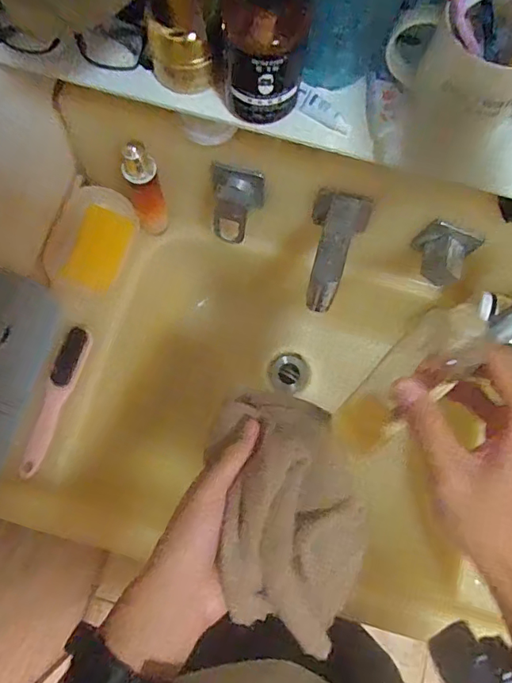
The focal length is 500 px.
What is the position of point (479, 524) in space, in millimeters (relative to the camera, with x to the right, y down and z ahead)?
(123, 101, 274)

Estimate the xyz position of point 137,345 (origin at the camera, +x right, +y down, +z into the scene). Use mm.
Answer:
(-159, 5, 670)

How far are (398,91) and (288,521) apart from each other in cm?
35.2

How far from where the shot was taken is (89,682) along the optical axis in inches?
12.33

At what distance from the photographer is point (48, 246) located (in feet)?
1.958

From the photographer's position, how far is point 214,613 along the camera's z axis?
33.7cm

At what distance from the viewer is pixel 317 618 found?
13.84 inches

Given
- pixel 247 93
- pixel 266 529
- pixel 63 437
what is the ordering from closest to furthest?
pixel 266 529 < pixel 247 93 < pixel 63 437

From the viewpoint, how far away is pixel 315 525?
34.7 centimetres

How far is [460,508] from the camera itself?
277 millimetres

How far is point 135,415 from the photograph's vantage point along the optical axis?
67.9cm

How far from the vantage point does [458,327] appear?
0.279 meters

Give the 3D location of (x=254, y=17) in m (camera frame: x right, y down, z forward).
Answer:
(-0.001, -0.219, 0.336)

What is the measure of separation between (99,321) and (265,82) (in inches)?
14.65

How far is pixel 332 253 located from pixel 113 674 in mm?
424

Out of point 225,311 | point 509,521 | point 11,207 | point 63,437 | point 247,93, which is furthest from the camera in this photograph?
point 225,311

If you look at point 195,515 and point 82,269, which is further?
point 82,269

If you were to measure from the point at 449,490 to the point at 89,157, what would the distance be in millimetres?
528

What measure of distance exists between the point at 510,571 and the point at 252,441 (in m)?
0.175

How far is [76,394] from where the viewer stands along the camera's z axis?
614 millimetres

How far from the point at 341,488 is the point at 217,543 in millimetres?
96

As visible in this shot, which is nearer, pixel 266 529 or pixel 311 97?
pixel 266 529

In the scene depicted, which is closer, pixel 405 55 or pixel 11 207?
pixel 405 55
